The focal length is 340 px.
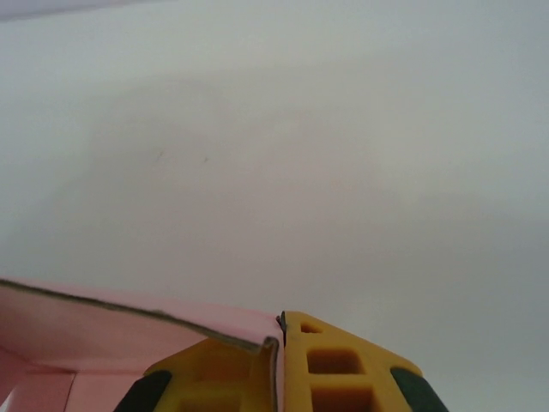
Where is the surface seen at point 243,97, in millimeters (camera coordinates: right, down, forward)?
(-29, -96, 299)

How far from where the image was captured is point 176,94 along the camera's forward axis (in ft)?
0.993

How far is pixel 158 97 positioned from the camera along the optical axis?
302mm

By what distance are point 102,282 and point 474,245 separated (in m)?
0.258

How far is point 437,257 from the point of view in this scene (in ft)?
0.750

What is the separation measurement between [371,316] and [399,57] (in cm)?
24.3

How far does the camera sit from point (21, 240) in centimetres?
24.3

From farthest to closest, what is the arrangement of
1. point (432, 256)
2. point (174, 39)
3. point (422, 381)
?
point (174, 39) → point (432, 256) → point (422, 381)

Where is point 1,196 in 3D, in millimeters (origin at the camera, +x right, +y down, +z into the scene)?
(-216, -7, 261)

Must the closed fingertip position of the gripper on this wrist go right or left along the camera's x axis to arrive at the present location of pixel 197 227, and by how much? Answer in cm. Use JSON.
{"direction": "left", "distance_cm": 5.8}

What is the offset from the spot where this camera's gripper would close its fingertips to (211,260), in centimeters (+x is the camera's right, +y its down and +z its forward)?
(-4.6, 0.2, 13.8)

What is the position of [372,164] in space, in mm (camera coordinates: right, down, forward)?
(76, -32, 263)

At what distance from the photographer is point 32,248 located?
240 millimetres

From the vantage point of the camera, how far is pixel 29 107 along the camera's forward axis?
11.90 inches

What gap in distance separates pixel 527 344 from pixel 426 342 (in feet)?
0.199

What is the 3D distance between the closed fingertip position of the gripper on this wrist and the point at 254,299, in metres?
0.130

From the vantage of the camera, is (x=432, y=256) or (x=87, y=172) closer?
(x=432, y=256)

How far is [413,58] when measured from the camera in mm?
315

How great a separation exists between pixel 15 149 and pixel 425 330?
346 mm

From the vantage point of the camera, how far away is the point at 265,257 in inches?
9.13

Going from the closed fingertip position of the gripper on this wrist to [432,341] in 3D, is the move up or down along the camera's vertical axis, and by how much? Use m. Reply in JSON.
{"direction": "down", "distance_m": 0.048}

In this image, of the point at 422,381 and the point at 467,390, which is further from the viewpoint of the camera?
the point at 467,390

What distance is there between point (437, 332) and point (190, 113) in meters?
0.252

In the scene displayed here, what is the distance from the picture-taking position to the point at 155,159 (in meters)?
0.271

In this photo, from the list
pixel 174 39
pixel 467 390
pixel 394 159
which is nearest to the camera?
pixel 467 390

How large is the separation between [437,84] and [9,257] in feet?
1.218

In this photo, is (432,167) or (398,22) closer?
(432,167)
